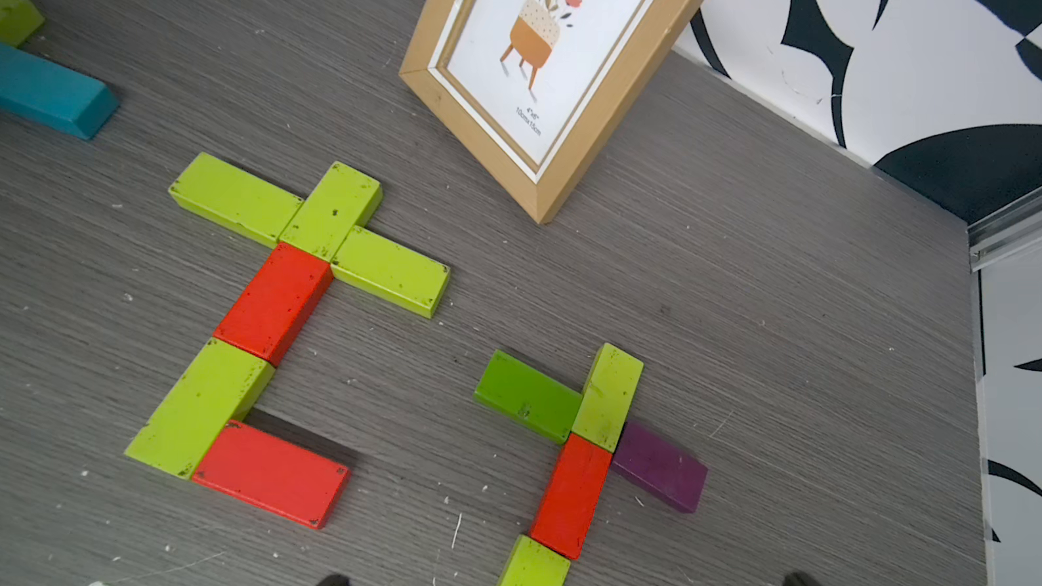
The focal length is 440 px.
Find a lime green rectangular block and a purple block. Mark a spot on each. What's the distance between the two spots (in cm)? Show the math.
Lime green rectangular block: pixel (214, 190), depth ≈ 24.7 cm
Purple block: pixel (652, 461), depth ≈ 26.7 cm
Difference across the image ≈ 28.9 cm
Depth difference = 26.7 - 24.7 = 2.0 cm
Total distance = √(difference across the image² + depth difference²) = √(28.9² + 2.0²) = 29.0 cm
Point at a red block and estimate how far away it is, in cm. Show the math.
Position in the image: (254, 466)
Opposite edges: (210, 449), (335, 499)
Size in pixels = √((335 - 210)² + (499 - 449)²) = 135 px
True size ≈ 6.1 cm
Depth = focal length × true size / size in pixels = 440 × 6.1 / 135 = 19.9 cm
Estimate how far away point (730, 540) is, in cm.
27.4
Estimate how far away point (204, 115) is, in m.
0.280
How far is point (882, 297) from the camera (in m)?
0.388
